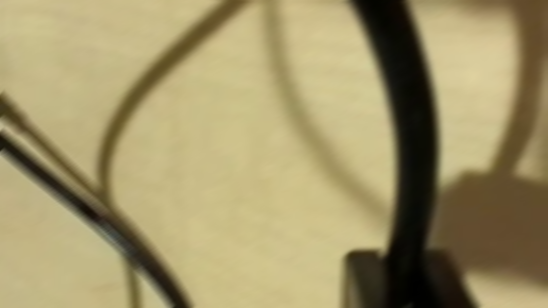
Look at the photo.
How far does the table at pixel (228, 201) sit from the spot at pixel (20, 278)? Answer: ~7.1 inches.
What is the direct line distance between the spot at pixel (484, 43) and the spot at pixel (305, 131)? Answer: ~3.1 inches.
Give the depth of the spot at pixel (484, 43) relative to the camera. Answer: ~9.8 inches.
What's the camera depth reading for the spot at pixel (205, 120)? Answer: ~12.9 inches.
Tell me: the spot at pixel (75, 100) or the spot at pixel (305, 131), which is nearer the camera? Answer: The spot at pixel (305, 131).
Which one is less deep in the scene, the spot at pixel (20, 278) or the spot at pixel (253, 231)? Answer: The spot at pixel (253, 231).
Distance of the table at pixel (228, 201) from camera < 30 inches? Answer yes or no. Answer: Yes.
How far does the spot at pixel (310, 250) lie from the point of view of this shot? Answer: ~12.5 inches.
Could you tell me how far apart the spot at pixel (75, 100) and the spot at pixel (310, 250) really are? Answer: ~5.4 inches.
